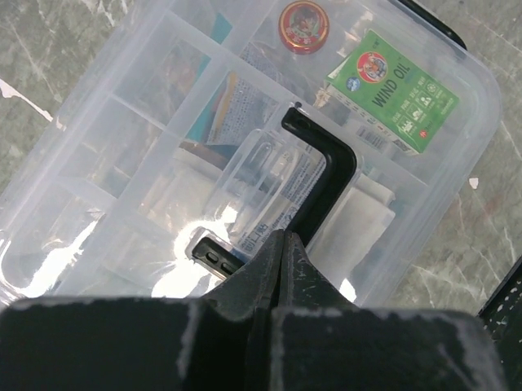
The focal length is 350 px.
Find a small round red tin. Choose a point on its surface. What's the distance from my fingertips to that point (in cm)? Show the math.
Where the fingertips would meet: at (286, 239), depth ≈ 14.9 cm
Small round red tin: at (304, 24), depth ≈ 16.3 cm
Ahead = object depth − fingertip depth = 16.3 − 14.9 = 1.4 cm
Right of the fingertips ≈ 0.8 cm
Down from the fingertips ≈ -9.8 cm
Total distance = √(ahead² + right² + down²) = √(1.4² + 0.8² + (-9.8)²) = 9.9 cm
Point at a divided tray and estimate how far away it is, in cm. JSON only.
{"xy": [119, 122], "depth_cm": 15.3}
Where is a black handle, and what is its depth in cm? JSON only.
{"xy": [329, 175], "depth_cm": 15.6}
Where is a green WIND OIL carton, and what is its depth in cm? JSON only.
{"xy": [392, 90], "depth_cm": 16.8}
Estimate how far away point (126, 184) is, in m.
0.155
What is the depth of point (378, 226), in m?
0.168
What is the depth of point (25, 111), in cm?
27.5
